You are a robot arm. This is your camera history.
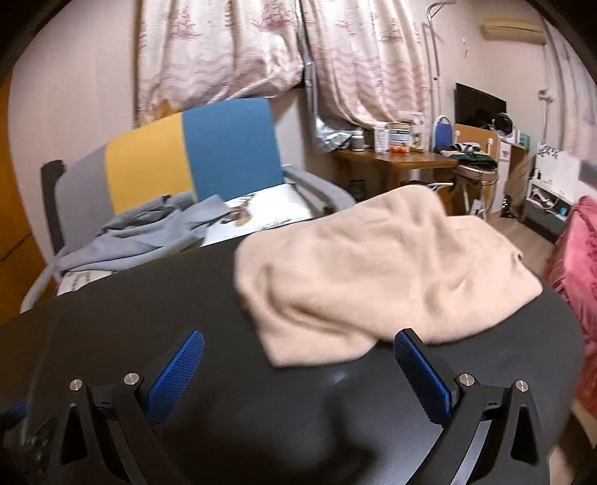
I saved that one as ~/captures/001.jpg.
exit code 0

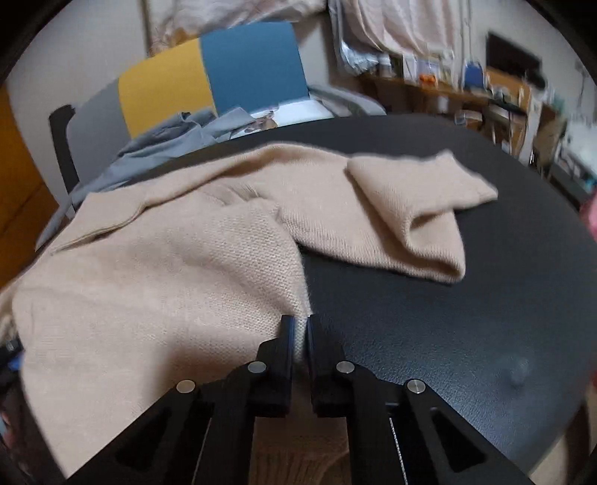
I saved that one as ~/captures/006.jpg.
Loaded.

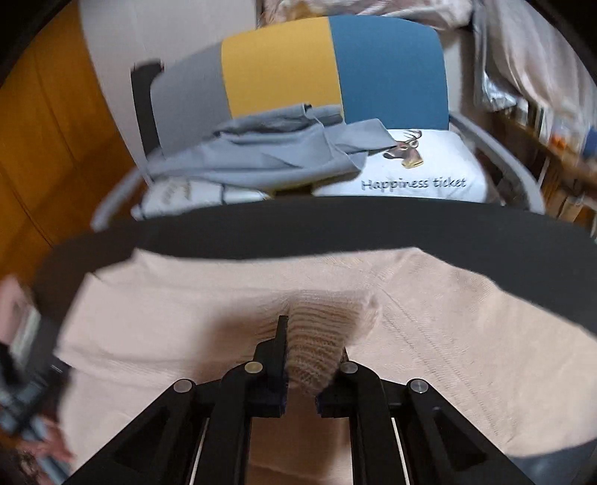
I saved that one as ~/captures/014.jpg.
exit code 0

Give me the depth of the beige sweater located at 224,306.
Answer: 0.180 meters
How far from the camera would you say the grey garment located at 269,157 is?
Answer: 0.532 meters
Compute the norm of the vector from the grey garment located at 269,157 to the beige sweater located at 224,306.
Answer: 0.461 meters
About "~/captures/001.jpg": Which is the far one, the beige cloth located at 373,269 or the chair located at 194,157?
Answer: the chair
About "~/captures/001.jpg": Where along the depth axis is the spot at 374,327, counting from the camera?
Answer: 0.208 meters
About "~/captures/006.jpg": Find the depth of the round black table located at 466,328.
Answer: 0.112 meters
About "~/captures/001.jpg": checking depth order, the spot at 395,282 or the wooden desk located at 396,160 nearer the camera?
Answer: the spot at 395,282
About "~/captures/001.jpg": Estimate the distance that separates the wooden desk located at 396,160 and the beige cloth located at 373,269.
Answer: 0.814 meters
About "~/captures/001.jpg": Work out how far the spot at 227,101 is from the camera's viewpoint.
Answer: 0.773 meters
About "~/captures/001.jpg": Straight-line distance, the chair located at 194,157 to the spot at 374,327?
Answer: 0.886 meters
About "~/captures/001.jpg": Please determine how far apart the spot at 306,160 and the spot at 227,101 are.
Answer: 0.563 meters
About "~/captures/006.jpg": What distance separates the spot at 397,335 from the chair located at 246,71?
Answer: 0.959 meters
